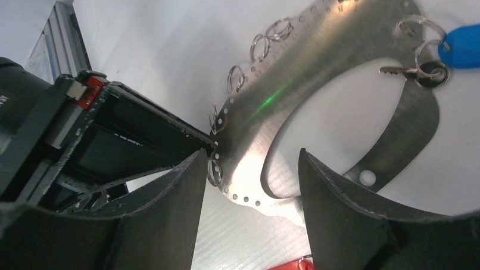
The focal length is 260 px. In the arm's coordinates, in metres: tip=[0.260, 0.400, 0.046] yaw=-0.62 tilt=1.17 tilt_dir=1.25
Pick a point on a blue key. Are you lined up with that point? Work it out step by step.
Blue key: pixel (476, 42)
Going straight down, the gripper lands at: (280, 159)
Error right in the image ≈ 0.110 m
Error up in the image ≈ 0.051 m
Image right, in the arm's axes = (cos(yaw), sin(yaw)) = (cos(-0.62), sin(-0.62)) = (0.814, -0.581)
Image up, in the arm's axes = (-sin(yaw), cos(yaw)) = (0.581, 0.814)
Move = error right × image right + error up × image up = 0.110 × (0.814, -0.581) + 0.051 × (0.581, 0.814) = (0.119, -0.022) m
New position = tip + move = (0.260, 0.400) + (0.119, -0.022) = (0.379, 0.378) m
Distance to move = √(0.119² + (-0.022)²) = 0.121 m
Lined up (within 0.02 m)? 0.121 ≥ 0.02, so no
